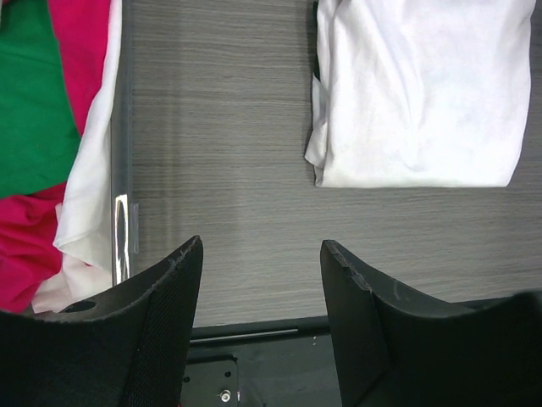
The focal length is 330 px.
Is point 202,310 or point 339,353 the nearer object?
point 339,353

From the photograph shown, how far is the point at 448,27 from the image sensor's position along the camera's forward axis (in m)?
0.336

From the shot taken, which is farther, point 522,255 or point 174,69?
point 522,255

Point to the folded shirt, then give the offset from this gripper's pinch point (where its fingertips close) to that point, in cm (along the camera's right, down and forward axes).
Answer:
(423, 93), offset (15.8, -13.2, 18.6)

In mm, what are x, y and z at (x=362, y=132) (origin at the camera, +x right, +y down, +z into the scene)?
(88, -70, 320)

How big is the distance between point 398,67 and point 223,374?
35.3 cm

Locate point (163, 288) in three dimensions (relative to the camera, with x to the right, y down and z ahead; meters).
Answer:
(-0.030, 0.023, 0.091)

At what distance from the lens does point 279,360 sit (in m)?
0.348

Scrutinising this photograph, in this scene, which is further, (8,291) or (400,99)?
(400,99)

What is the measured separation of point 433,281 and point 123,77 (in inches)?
14.72

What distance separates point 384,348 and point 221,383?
308 millimetres

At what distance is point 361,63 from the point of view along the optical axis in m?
0.315

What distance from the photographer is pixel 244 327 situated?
33.9 centimetres

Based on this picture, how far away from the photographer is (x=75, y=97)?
231 millimetres

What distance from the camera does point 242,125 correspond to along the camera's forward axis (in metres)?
0.328

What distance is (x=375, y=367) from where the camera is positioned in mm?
78

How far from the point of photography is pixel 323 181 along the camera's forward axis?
335mm

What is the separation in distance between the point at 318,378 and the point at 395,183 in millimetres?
224
